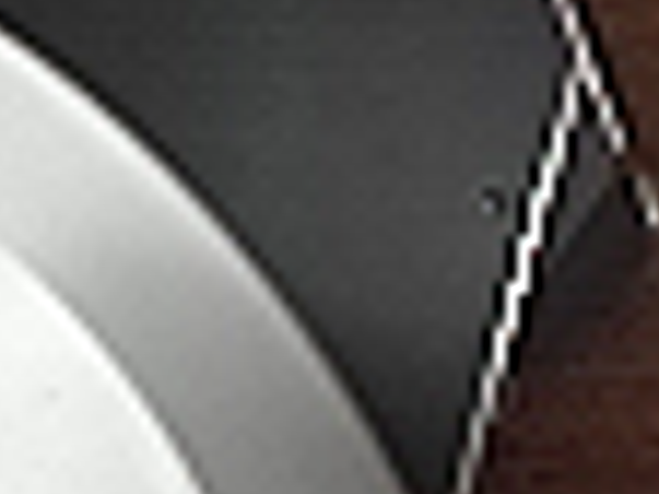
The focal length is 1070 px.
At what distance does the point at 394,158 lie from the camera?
401mm

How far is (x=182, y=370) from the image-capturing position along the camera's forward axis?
12.0 centimetres

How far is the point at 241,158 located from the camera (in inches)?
16.14

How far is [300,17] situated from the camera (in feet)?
1.351

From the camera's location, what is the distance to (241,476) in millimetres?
120

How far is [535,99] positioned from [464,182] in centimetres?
3.8

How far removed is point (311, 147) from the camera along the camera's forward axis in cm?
40.6

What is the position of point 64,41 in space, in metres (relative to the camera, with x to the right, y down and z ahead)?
(-0.108, -0.085, 0.424)

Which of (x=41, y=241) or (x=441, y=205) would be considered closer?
(x=41, y=241)

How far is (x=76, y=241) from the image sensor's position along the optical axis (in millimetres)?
118

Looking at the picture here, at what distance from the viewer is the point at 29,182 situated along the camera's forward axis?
117 mm

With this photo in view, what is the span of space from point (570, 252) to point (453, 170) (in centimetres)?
6.9

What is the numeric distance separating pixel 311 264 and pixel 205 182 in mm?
51

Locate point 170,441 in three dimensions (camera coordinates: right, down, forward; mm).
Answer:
(-18, 22, 123)

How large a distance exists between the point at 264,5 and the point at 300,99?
4.1 cm

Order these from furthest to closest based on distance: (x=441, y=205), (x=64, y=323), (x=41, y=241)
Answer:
(x=441, y=205), (x=64, y=323), (x=41, y=241)

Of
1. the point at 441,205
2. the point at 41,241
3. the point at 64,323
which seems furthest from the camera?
the point at 441,205

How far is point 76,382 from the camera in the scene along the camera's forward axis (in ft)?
0.483

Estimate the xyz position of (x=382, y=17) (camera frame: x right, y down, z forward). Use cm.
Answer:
(1.9, -8.7, 40.7)

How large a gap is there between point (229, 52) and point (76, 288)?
30.5cm

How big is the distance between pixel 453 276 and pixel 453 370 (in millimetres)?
32
